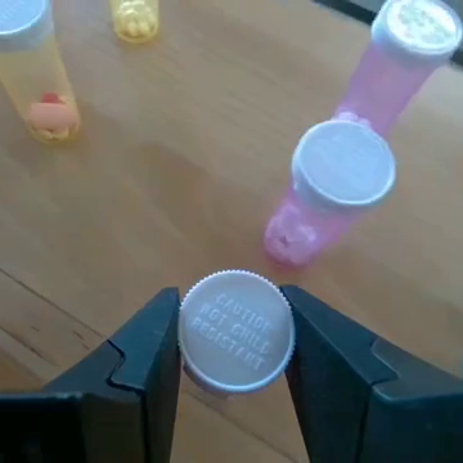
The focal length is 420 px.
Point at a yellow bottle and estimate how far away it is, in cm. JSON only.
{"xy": [135, 27], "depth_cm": 19.9}
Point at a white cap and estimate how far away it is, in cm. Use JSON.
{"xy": [9, 25], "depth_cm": 12.4}
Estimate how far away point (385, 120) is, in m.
0.165
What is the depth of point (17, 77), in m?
0.145
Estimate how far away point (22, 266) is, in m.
0.161
